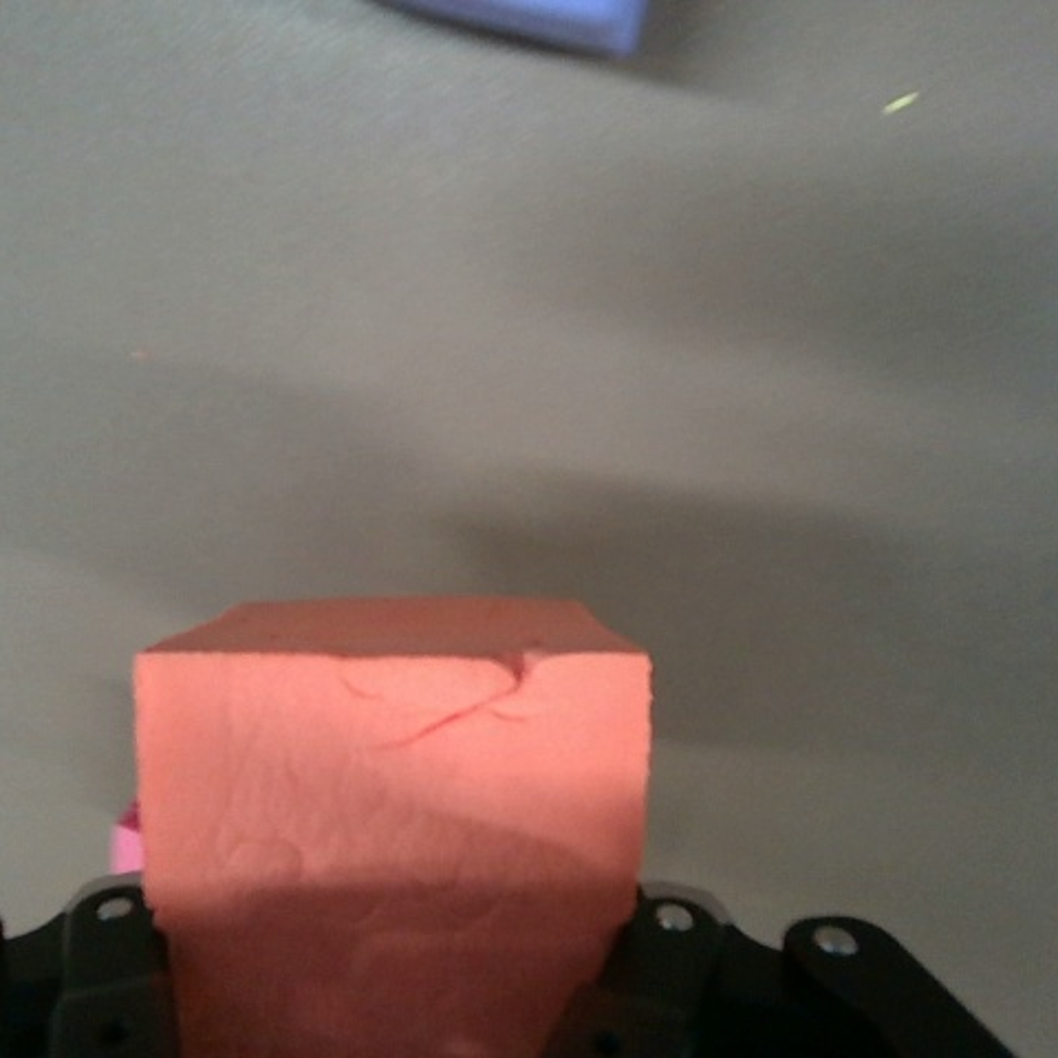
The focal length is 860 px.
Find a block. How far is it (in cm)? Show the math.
Location: (393, 787)
Endpoints: (146, 827), (642, 827)
Span in pixels = 642 − 146 = 496 px
Real span ≈ 6.4 cm
Distance from the camera = focal length × real span ÷ span in pixels = 860 × 6.4 ÷ 496 = 11.1 cm
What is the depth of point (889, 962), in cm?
10.4
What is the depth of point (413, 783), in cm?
10.7
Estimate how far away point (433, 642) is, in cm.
11.8
